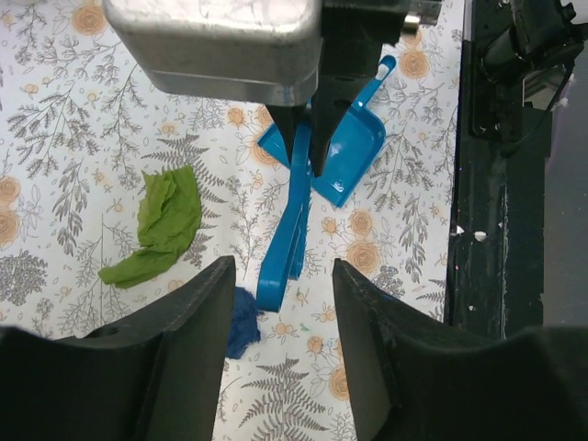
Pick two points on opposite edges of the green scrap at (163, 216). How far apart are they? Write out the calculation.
Actual span ≈ 15.0 cm
Edge pixels: (132, 285), (188, 164)
Span in the image = √((188 - 132)² + (285 - 164)²) = 133 px
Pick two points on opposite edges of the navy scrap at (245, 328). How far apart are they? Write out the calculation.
Actual span ≈ 6.8 cm
Edge pixels: (242, 354), (250, 293)
Span in the image = √((250 - 242)² + (354 - 293)²) = 62 px
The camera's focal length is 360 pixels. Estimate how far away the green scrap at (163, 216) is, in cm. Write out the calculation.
Distance = focal length × actual span / span in the image = 360 × 15.0 / 133 = 40.6 cm
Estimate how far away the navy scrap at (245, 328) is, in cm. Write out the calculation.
Distance = focal length × actual span / span in the image = 360 × 6.8 / 62 = 39.5 cm
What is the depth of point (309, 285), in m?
0.423
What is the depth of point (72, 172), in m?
0.408
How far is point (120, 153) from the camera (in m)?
0.416
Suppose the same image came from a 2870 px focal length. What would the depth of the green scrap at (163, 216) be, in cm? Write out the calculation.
Distance = focal length × actual span / span in the image = 2870 × 15.0 / 133 = 323.7 cm
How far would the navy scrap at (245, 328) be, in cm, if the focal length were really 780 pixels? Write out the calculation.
Distance = focal length × actual span / span in the image = 780 × 6.8 / 62 = 85.5 cm
